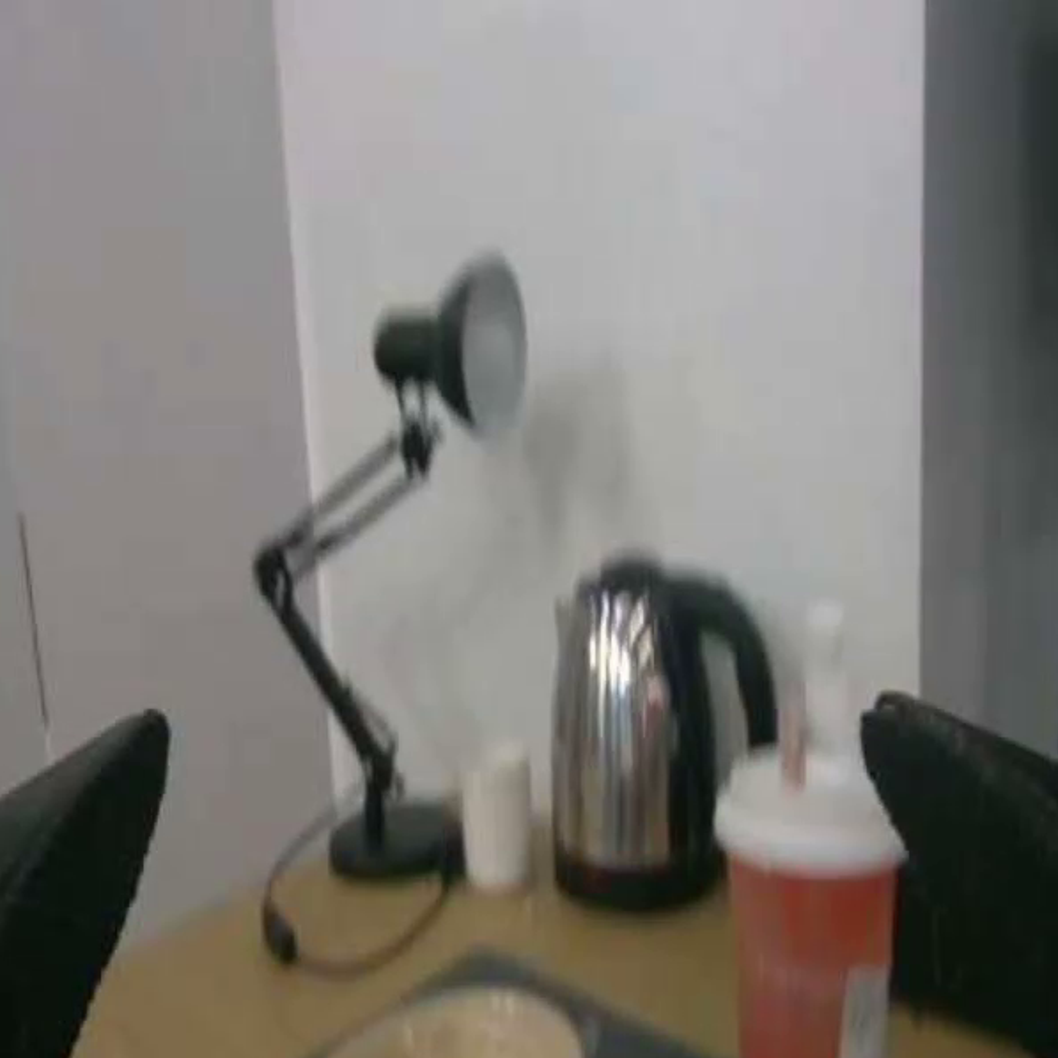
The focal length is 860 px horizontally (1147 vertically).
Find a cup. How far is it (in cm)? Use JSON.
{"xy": [810, 847], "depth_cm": 38.2}
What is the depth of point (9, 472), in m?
1.112
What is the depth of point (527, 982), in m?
0.699
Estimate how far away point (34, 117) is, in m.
1.058
